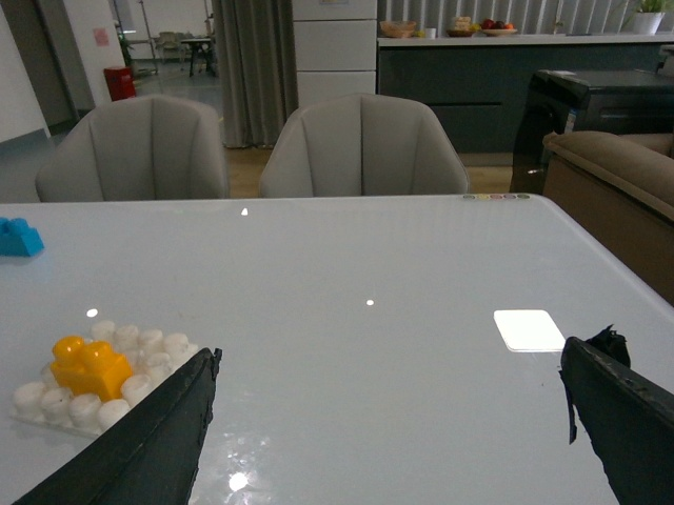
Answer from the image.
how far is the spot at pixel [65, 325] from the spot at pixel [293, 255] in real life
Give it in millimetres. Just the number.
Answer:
328
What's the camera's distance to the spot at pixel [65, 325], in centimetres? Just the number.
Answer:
53.1
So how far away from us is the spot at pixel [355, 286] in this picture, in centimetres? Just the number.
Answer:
60.0
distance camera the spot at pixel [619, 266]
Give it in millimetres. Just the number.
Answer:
635
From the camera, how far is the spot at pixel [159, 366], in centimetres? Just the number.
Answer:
42.3
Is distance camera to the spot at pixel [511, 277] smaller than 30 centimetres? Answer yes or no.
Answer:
No.
